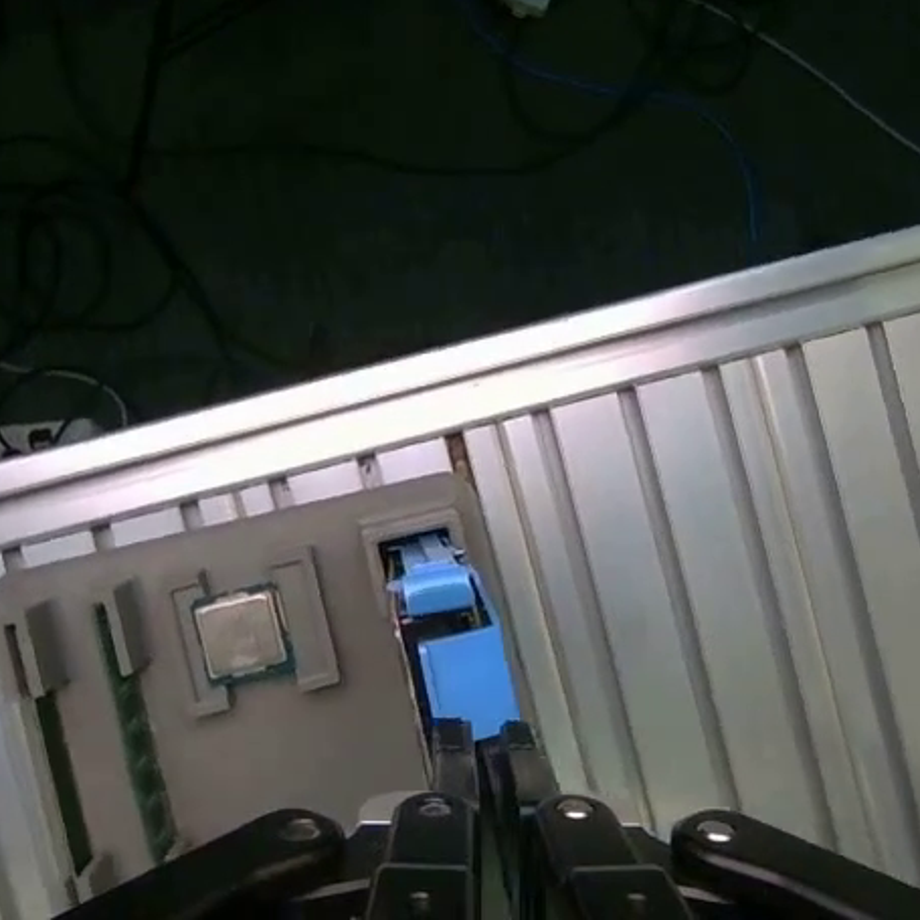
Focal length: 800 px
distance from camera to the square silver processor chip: 0.329 meters
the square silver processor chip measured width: 0.032 meters
